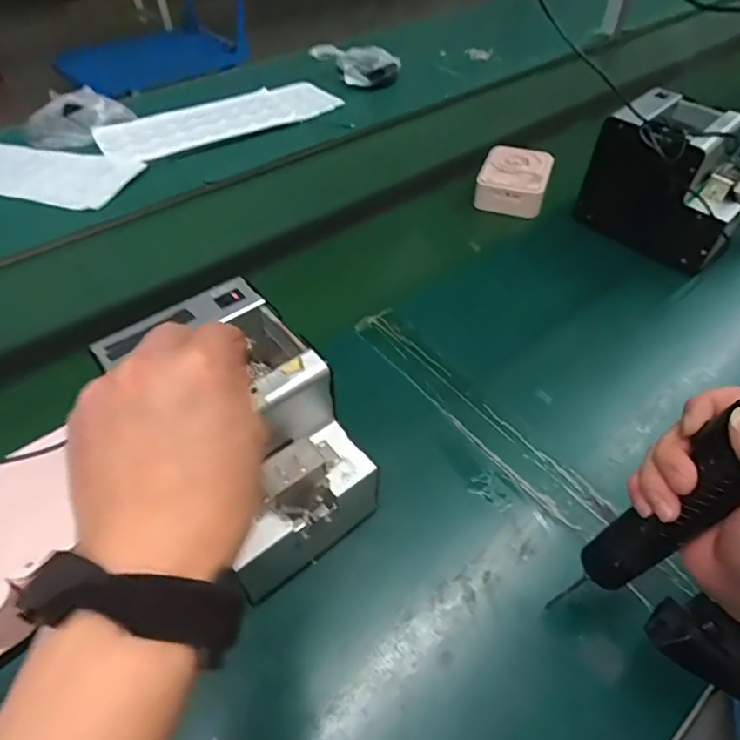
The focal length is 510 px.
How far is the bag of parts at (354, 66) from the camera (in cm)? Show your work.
Edge pixels: (311, 56), (399, 59)
Physical size ≈ 18.7 cm
Size in the image = √((399 − 311)² + (59 − 56)²) = 88 px
Depth = focal length × physical size ÷ size in the image = 510 × 18.7 ÷ 88 = 108.4 cm
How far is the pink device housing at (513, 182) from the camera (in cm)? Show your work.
Edge pixels: (478, 174), (546, 187)
Physical size ≈ 10.7 cm
Size in the image = √((546 − 478)² + (187 − 174)²) = 69 px
Depth = focal length × physical size ÷ size in the image = 510 × 10.7 ÷ 69 = 79.1 cm
